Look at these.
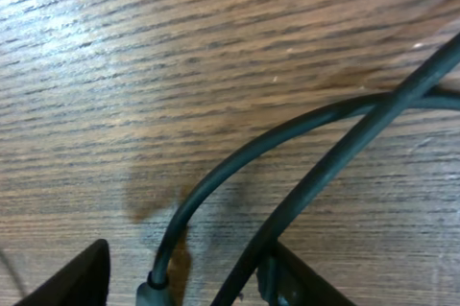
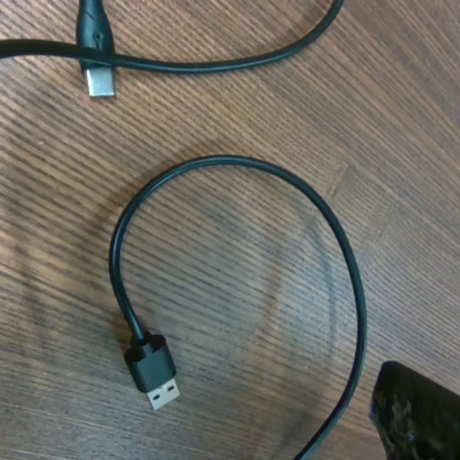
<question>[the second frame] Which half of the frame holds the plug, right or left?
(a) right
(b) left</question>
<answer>(b) left</answer>
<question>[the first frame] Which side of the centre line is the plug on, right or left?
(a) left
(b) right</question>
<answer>(a) left</answer>
